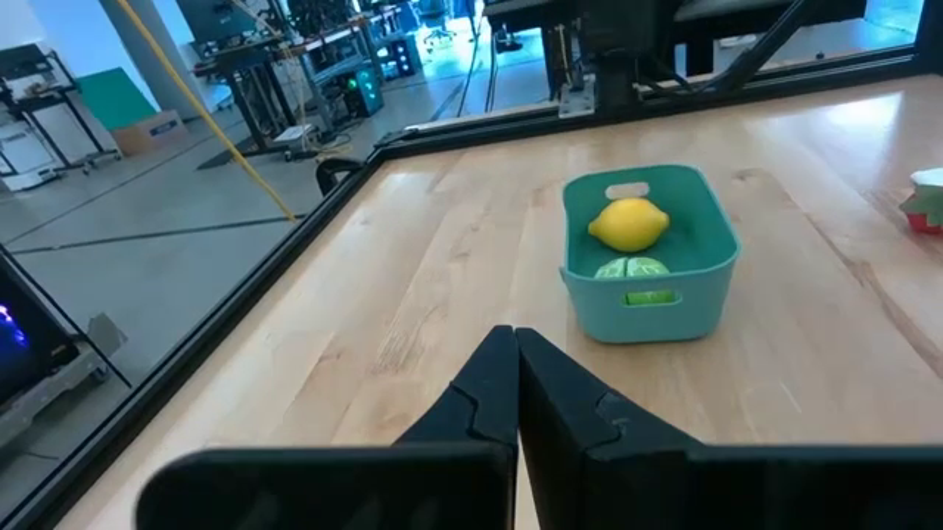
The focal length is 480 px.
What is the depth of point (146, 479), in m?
0.301
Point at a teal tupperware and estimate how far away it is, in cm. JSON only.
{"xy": [696, 249], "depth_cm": 35.2}
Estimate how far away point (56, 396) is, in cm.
175.4
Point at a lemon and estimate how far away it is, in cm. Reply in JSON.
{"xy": [629, 225], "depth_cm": 35.4}
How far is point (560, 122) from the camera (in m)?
0.674
